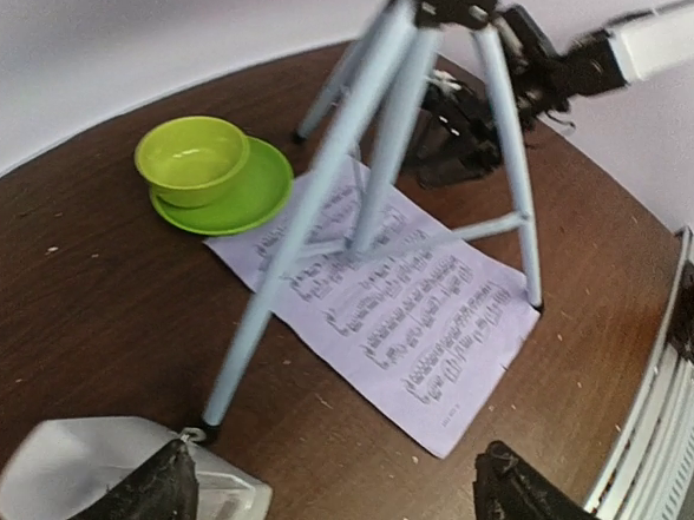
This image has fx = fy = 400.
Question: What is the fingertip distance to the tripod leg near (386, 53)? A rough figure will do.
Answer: Looks like 17cm.

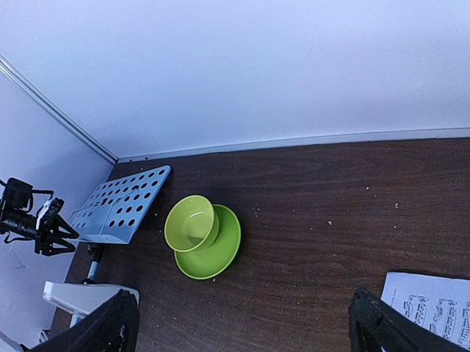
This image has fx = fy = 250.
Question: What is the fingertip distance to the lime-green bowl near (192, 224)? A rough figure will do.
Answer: Looks like 41cm.

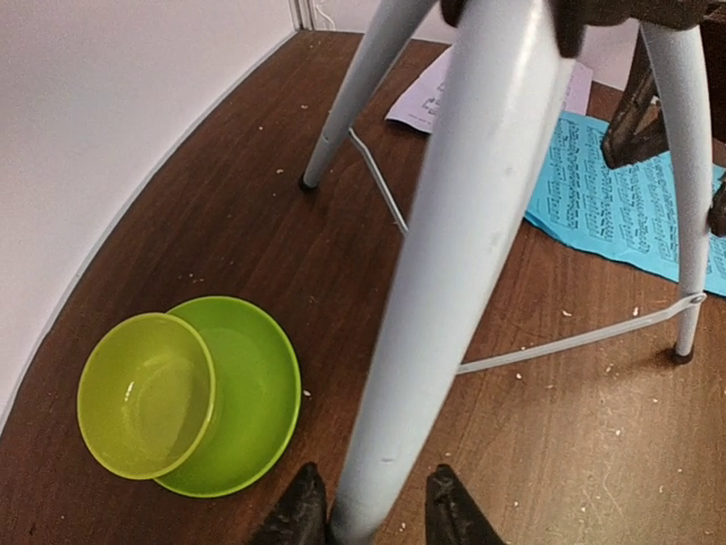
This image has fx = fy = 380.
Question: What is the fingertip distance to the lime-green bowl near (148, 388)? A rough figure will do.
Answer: Looks like 23cm.

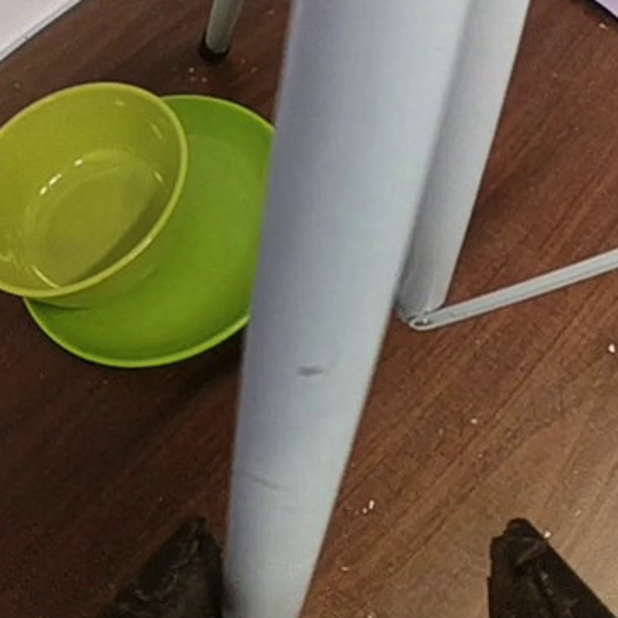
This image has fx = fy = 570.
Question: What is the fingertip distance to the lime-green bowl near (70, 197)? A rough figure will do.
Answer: Looks like 24cm.

